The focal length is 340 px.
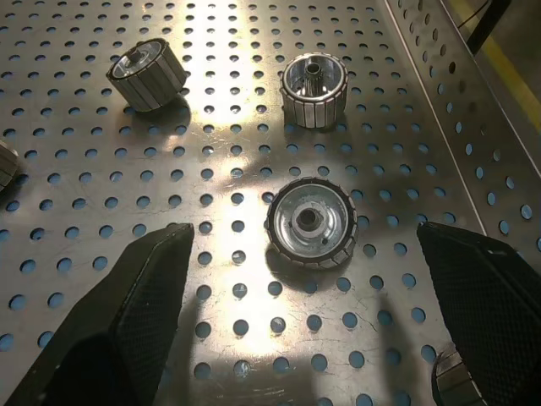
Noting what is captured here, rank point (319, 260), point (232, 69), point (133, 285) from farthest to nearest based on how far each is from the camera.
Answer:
point (232, 69) > point (319, 260) > point (133, 285)

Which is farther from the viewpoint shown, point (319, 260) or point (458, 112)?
point (458, 112)

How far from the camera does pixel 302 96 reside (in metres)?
0.176

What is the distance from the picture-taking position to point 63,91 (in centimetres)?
19.3

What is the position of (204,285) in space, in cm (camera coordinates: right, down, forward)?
(-2.9, 3.4, 14.1)

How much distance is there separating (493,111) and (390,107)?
5.5 cm

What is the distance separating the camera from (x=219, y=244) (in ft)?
0.495

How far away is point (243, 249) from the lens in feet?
0.494

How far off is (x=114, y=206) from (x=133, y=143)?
39mm

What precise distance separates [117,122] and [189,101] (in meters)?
0.042

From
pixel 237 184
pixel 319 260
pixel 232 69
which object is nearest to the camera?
pixel 319 260

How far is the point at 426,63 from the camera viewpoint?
210 mm

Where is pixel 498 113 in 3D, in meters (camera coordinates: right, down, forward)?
(0.110, -0.045, 0.161)

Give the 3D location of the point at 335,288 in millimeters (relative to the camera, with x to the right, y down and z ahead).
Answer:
(27, 36, 144)

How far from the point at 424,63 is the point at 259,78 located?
0.346ft

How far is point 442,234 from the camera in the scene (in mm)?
90

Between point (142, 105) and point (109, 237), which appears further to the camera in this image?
point (142, 105)

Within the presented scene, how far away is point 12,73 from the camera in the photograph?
0.198 metres

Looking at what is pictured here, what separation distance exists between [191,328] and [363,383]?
70mm

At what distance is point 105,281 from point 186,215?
3.56 inches

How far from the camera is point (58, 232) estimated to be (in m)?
0.149

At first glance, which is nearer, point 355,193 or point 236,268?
point 236,268

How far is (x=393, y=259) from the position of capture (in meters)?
0.152
